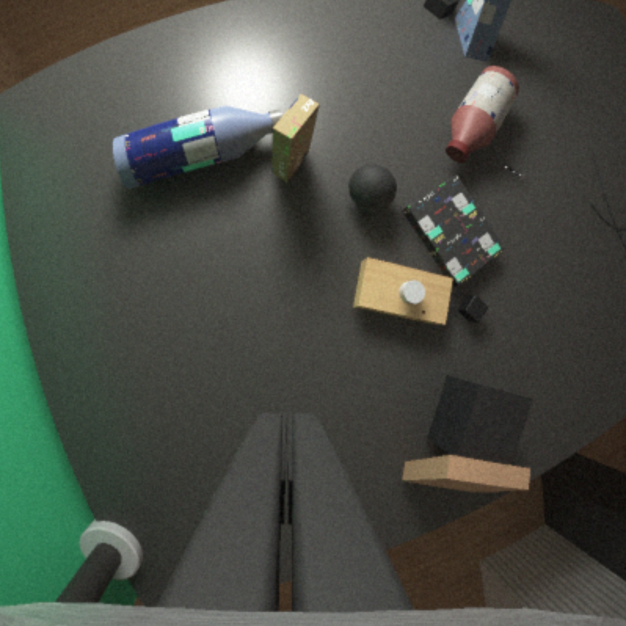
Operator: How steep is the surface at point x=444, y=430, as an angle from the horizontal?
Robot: 90 degrees
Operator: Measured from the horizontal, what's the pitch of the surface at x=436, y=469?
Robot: 90 degrees
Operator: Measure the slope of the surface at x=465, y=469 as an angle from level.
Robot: 23 degrees
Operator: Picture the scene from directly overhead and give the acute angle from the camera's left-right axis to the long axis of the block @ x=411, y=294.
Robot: 11 degrees
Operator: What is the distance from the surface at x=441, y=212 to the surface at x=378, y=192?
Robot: 0.09 m
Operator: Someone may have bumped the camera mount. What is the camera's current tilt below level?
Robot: 84 degrees
